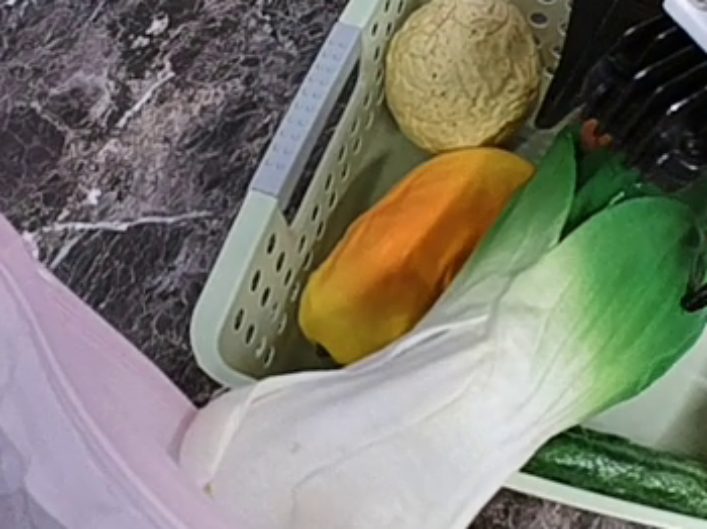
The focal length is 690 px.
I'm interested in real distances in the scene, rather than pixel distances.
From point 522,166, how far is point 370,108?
0.076 meters

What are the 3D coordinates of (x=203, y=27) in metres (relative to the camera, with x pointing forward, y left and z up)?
(0.366, 0.086, 0.130)

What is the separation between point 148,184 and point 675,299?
24.4 centimetres

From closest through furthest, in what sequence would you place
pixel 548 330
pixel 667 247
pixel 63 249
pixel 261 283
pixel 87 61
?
1. pixel 548 330
2. pixel 667 247
3. pixel 261 283
4. pixel 63 249
5. pixel 87 61

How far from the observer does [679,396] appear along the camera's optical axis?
0.923ft

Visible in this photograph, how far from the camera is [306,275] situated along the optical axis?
0.954ft

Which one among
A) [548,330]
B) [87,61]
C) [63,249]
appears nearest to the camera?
[548,330]

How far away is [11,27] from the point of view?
37.3 centimetres

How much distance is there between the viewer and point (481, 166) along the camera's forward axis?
27.2 centimetres

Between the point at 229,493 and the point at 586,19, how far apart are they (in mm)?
187

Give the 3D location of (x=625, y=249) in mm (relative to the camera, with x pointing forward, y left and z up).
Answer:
(207, -85, 4)

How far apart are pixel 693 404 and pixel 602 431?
0.045 m

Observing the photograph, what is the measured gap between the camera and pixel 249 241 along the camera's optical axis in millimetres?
228

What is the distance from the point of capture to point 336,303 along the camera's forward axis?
257 mm

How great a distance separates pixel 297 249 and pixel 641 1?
0.519 ft

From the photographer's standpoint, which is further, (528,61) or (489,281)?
(528,61)

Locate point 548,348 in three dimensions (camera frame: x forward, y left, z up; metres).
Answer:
(0.172, -0.049, -0.022)

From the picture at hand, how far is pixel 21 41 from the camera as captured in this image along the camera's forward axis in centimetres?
36.8

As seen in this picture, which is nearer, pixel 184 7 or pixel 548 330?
pixel 548 330

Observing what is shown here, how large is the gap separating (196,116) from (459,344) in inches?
9.84

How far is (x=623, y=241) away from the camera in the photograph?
207 mm

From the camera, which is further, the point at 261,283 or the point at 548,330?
the point at 261,283

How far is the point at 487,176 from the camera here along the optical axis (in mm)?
270
